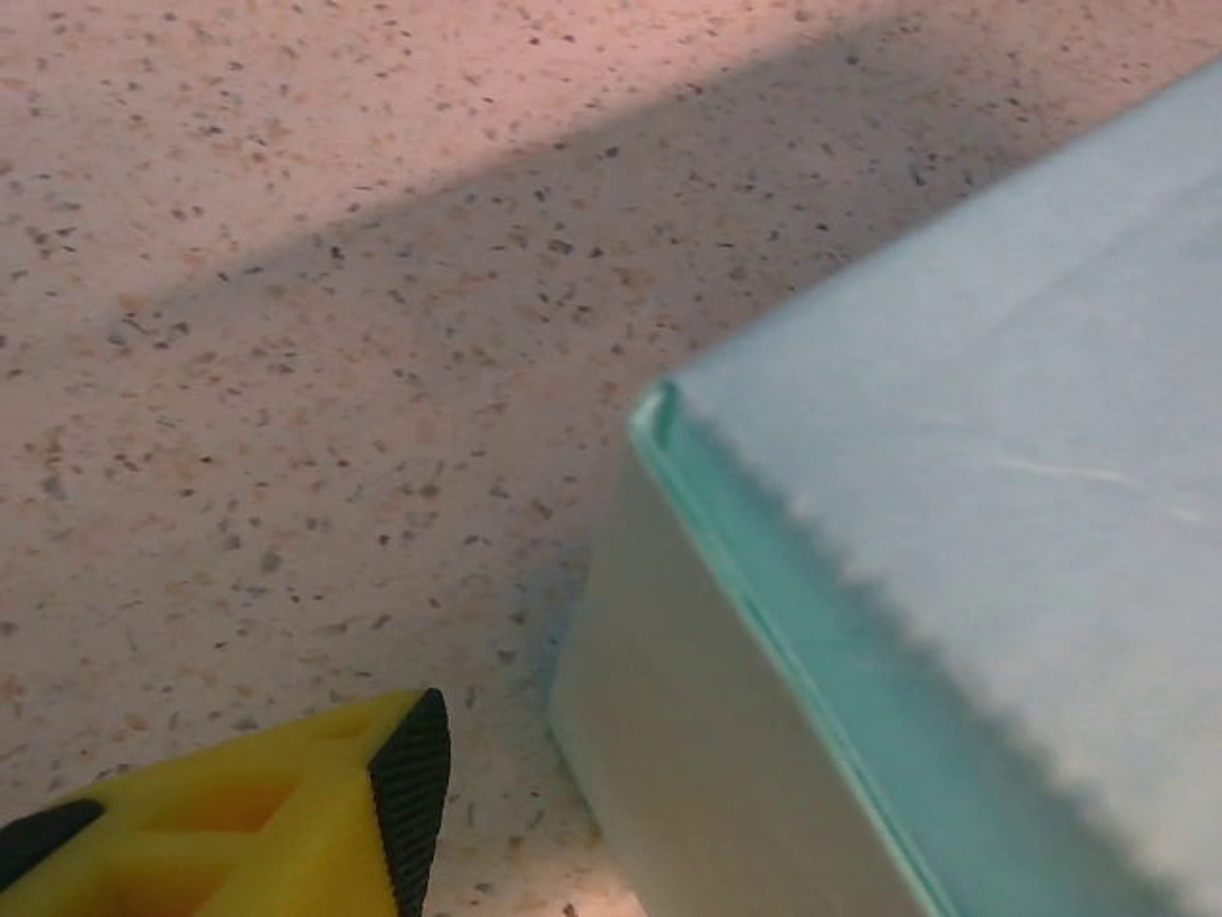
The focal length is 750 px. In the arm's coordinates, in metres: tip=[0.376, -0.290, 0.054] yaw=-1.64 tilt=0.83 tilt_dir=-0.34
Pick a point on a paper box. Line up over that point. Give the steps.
Paper box: at (917, 574)
Going straight down, the gripper lands at: (592, 727)
Gap right in the picture ≈ 0.008 m
Gap up in the picture ≈ 0.013 m
Picture right, in the arm's axes = (cos(yaw), sin(yaw)) = (cos(-1.64), sin(-1.64)) = (-0.069, -0.998)
Picture up, in the arm's axes = (-sin(yaw), cos(yaw)) = (0.998, -0.069)
Move = gap right · picture right + gap up · picture up = 0.008 · (-0.069, -0.998) + 0.013 · (0.998, -0.069) = (0.012, -0.009) m
New position = tip + move = (0.376, -0.290) + (0.012, -0.009) = (0.388, -0.299) m
Distance to move = √(0.012² + (-0.009)²) = 0.015 m
Lined up to begin with (within 0.02 m)? 0.015 < 0.02, so yes
